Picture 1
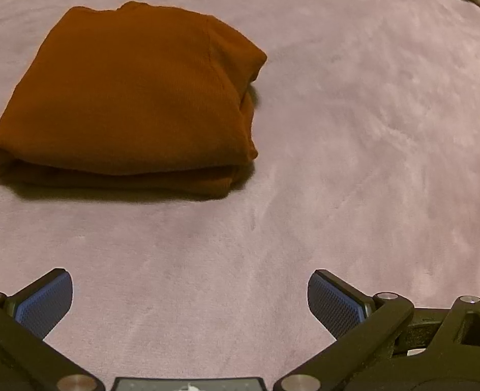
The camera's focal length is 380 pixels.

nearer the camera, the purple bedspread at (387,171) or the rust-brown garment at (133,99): rust-brown garment
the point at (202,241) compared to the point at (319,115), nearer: point at (202,241)
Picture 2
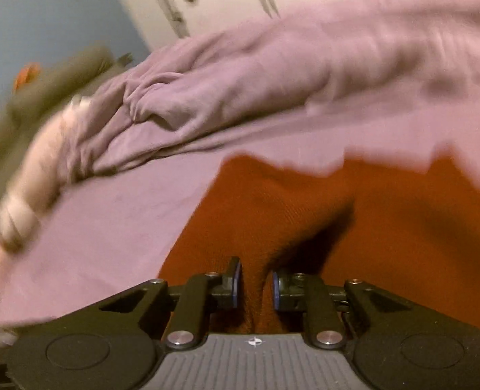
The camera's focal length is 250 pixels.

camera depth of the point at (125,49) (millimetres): 1831
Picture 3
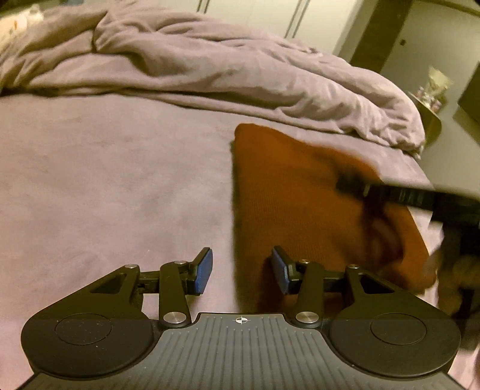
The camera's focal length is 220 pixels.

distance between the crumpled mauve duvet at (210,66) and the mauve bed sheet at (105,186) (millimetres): 315
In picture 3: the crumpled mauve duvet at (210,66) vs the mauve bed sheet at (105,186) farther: crumpled mauve duvet
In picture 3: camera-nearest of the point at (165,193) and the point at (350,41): point at (165,193)
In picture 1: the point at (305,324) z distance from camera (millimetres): 260
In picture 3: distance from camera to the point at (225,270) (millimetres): 202
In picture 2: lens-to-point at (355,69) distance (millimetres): 310
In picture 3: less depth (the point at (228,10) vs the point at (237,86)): point at (237,86)
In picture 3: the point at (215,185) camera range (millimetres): 280
